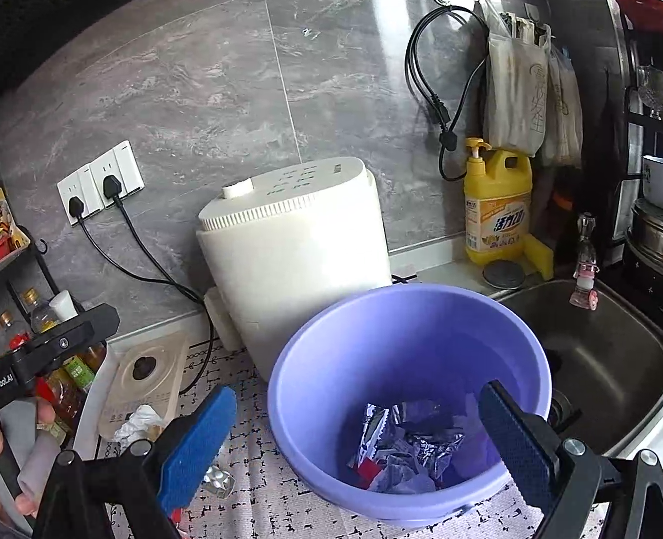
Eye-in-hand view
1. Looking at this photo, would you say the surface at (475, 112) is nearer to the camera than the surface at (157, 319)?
Yes
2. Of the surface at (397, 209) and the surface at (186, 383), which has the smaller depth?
surface at (186, 383)
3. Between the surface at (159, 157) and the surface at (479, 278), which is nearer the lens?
surface at (159, 157)
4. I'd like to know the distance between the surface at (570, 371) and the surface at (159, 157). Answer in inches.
32.4
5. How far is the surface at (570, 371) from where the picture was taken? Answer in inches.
17.1
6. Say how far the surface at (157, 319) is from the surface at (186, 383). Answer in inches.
6.3
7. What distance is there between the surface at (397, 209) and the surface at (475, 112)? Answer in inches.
9.5
